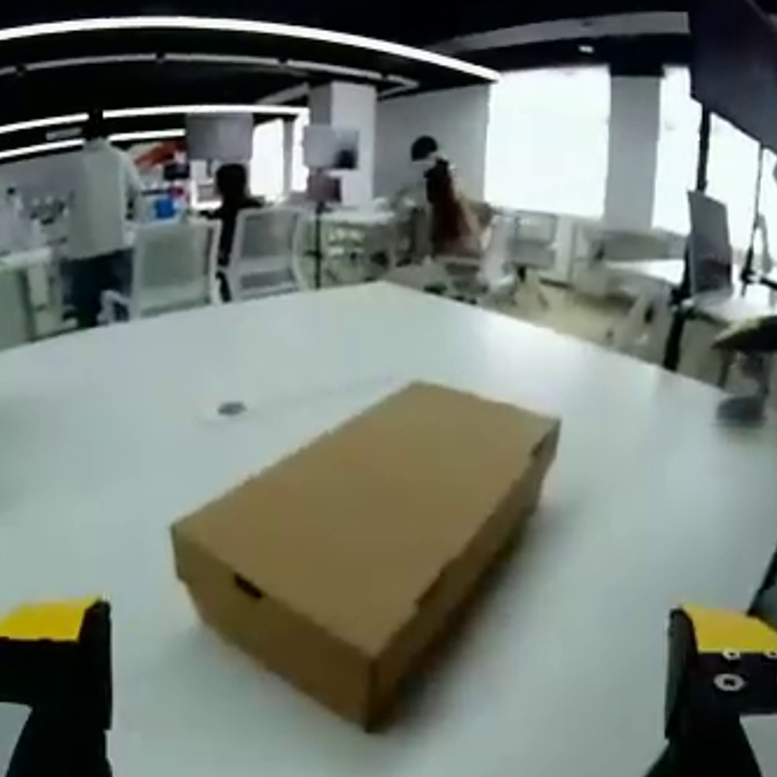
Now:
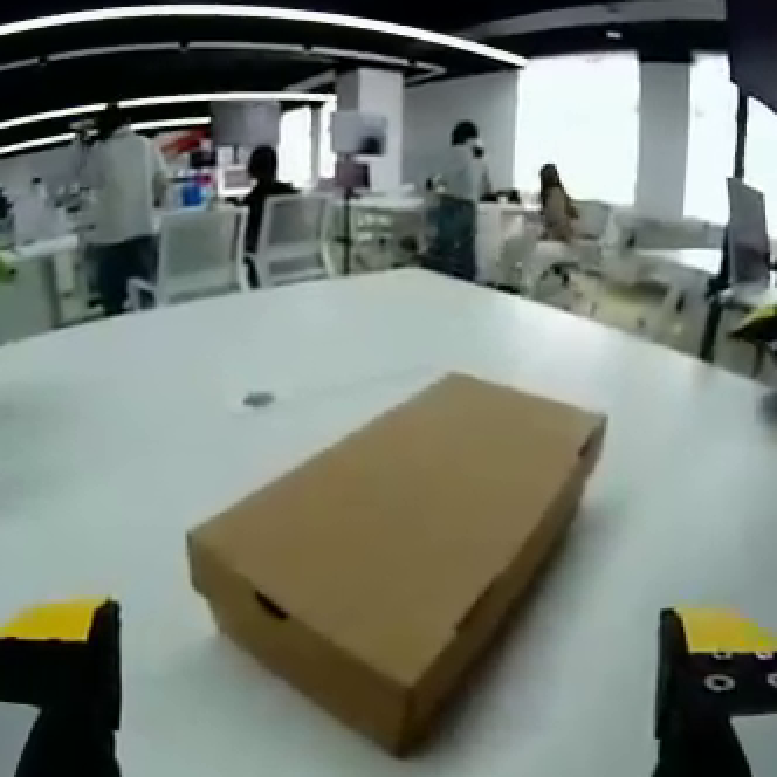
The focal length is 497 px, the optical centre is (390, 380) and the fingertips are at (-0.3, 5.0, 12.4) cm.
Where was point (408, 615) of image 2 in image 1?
[371, 590]
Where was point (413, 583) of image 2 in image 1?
[374, 566]
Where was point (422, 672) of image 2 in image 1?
[385, 643]
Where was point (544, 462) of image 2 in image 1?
[498, 461]
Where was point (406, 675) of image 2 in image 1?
[369, 645]
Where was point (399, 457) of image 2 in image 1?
[364, 457]
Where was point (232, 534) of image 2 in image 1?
[214, 527]
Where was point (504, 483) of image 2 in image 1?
[461, 479]
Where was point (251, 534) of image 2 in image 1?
[231, 526]
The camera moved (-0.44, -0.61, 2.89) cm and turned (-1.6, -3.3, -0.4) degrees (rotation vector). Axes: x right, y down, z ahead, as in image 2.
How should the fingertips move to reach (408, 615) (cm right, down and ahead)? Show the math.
Same point in image 1: (371, 590)
Lens distortion: too large to triangulate
Depth by eye ≈ 21.4 cm
Right of the camera ≈ 0.8 cm
Down from the camera ≈ 11.0 cm
From the fingertips = (right, down, depth) − fingertips = (0.8, 11.0, 21.4) − (-0.3, 5.0, 12.4) = (1.1, 6.0, 9.0) cm
Between the fingers? no
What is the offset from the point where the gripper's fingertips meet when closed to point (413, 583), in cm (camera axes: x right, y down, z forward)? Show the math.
Same point in image 1: (374, 566)
Lens distortion: small
Corrected for the turn = (374, 566) rotated by (1.6, 3.3, 0.4) degrees = (401, 550)
Disparity in y = 550 − 583 = -33 px
Pixels from centre = 550 − 380 = 170 px
Depth = (focal length × move down − pixels from centre × move ahead) ÷ disparity = (497 × (-0.61) − 170 × 2.89) ÷ (-33) = (-303.17 − 491.3) ÷ (-33) = -794.47 ÷ (-33) = 24.1 cm
Right of the camera ≈ 1.1 cm
Down from the camera ≈ 10.5 cm
From the fingertips = (right, down, depth) − fingertips = (1.1, 10.5, 24.1) − (-0.3, 5.0, 12.4) = (1.4, 5.5, 11.7) cm
Between the fingers? no
